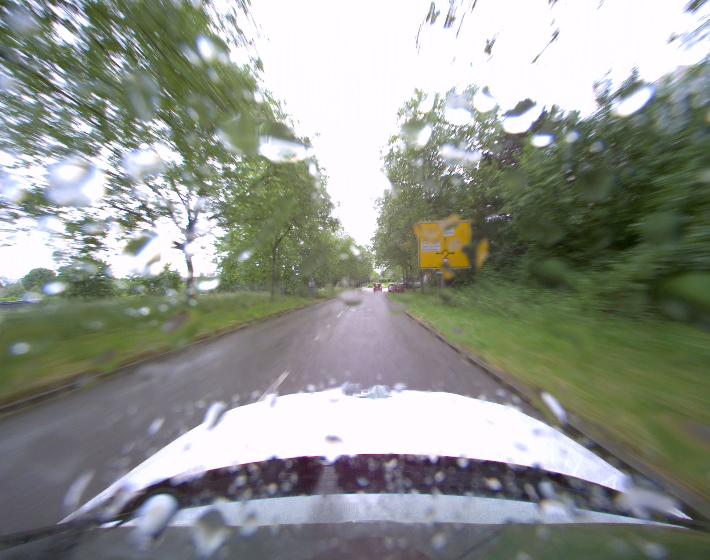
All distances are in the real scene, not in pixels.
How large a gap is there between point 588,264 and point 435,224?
6941 millimetres

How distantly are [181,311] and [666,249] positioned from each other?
1652cm

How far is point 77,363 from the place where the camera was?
5368 mm

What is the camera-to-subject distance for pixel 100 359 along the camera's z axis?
5.74 meters

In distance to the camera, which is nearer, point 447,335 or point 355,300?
point 447,335

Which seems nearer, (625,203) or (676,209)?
(676,209)

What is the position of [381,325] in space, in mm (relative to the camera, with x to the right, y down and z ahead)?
(1049, 1691, 10571)

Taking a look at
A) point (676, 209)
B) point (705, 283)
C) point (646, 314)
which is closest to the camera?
point (705, 283)

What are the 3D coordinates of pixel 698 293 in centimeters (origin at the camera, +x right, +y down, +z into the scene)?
(742, 29, 579)

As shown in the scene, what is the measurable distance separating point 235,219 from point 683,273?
15706 mm

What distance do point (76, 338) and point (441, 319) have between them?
10599 mm

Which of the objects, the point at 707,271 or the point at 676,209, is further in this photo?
the point at 676,209

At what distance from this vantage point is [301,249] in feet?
113

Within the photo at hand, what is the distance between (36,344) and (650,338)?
1330cm

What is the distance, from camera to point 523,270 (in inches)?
454

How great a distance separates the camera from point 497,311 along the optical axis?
1038 centimetres

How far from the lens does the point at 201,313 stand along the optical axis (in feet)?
44.9

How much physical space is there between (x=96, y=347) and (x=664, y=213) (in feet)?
49.6

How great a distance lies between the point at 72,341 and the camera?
7140 millimetres

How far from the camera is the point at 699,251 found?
235 inches

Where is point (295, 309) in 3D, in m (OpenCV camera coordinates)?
(-3.96, 1.97, 19.09)

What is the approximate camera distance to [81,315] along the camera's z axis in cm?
867

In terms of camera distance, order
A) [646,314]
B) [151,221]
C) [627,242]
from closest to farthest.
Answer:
[646,314], [627,242], [151,221]
